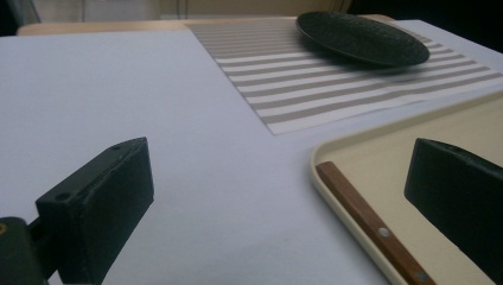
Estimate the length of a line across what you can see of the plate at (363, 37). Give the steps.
Actual size ≈ 20.6 cm
Edge pixels: (295, 22), (429, 56)
Apparent size = √((429 - 295)² + (56 - 22)²) = 138 px
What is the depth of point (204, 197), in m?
0.18
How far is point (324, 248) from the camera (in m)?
0.16
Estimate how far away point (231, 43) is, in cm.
37.1
